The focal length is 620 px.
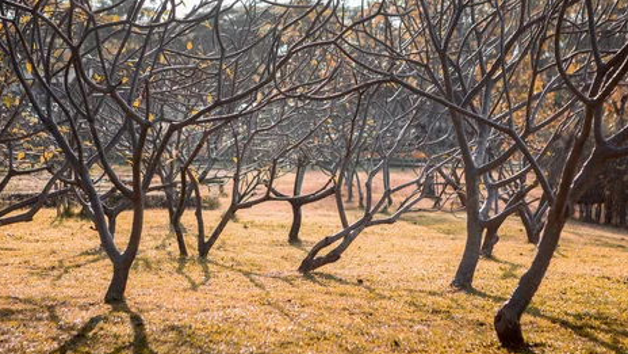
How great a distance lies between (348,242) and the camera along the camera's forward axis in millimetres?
12114

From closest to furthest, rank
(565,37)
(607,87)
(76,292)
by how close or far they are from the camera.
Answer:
(607,87)
(76,292)
(565,37)

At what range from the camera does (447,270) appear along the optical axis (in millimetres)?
12494

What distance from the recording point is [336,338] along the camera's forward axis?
7.11 meters

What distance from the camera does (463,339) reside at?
23.7ft

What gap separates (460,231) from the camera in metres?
21.5

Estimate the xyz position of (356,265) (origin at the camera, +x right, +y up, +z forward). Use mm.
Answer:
(916, -1890, 13339)

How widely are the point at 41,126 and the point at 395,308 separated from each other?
987cm

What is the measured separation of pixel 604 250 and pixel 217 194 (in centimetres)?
1981

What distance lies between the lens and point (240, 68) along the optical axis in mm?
14056

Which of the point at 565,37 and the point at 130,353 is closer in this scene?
the point at 130,353

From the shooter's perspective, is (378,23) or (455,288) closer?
(455,288)

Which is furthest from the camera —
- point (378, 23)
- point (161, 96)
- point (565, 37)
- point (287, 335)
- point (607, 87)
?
point (378, 23)

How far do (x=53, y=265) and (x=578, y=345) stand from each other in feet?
31.0

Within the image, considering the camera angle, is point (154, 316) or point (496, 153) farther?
point (496, 153)

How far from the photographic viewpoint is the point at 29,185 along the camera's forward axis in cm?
2941

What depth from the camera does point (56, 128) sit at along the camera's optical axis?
7.85 metres

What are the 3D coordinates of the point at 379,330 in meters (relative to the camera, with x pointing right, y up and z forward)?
(0.79, -1.85, 7.53)

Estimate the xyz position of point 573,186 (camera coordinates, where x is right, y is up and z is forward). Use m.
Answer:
(2.77, -0.10, 6.62)

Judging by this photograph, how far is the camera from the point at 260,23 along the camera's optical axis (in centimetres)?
1237

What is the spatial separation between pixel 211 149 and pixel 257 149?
162 cm

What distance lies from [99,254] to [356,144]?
20.2ft

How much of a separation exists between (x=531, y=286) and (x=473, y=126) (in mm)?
7569
